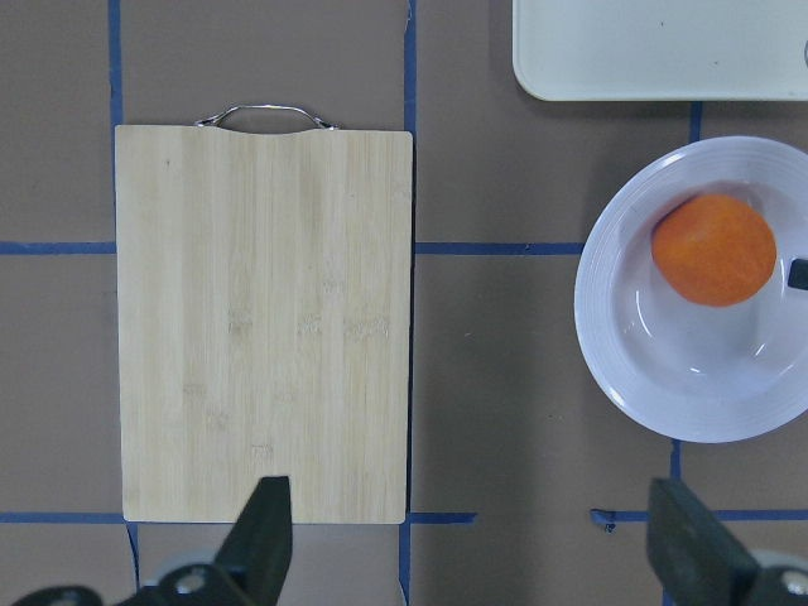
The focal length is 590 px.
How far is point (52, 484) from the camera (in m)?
0.513
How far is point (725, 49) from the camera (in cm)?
48.8
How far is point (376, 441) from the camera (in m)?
0.502
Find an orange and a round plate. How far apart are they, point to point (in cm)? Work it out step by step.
Orange: pixel (713, 249), depth ≈ 43.6 cm
Round plate: pixel (700, 373), depth ≈ 51.1 cm
Difference in the image plane ≈ 10.4 cm
Depth difference = 51.1 − 43.6 = 7.5 cm
Total distance = √(difference in the image plane² + depth difference²) = √(10.4² + 7.5²) = 12.8 cm
